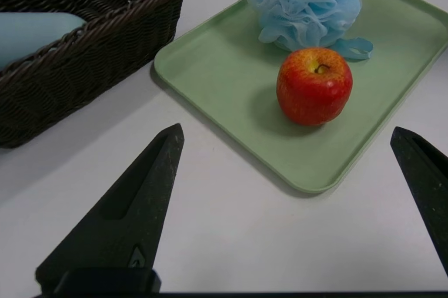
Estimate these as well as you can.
What would you say the width of the red apple @ (314, 86) is?
Options: 114 mm | 75 mm | 172 mm
75 mm
What is the true 3D distance from the blue-grey cup @ (26, 38) to the tray @ (230, 85)?
Options: 203 mm | 411 mm
203 mm
Depth to the tray @ (230, 85), please.
Options: 91 mm | 344 mm | 177 mm | 668 mm
344 mm
